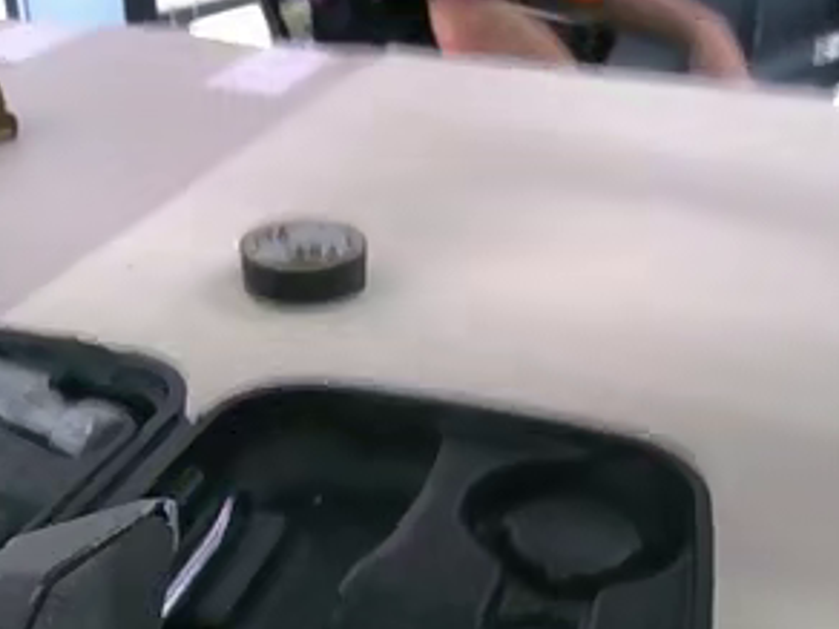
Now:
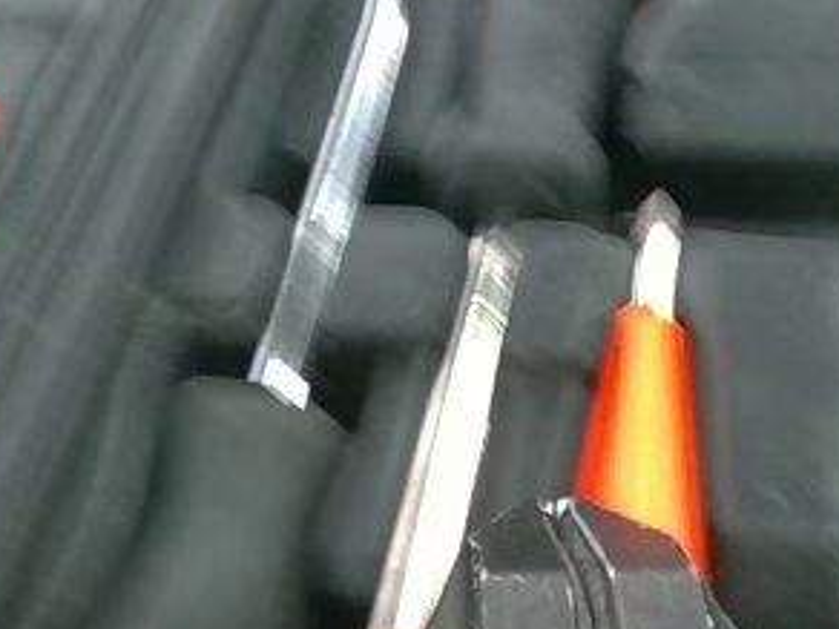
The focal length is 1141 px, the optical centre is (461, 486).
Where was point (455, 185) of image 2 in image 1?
out of view
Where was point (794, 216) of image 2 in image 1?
out of view
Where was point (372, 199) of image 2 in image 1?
out of view
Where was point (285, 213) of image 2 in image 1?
out of view
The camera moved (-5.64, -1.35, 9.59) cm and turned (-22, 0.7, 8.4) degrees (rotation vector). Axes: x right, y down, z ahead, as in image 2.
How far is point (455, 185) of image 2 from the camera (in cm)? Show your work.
In image 1: out of view, so can't triangulate
Estimated depth ≈ 14.3 cm
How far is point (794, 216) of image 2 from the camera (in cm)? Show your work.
In image 1: out of view, so can't triangulate
Estimated depth ≈ 15.1 cm
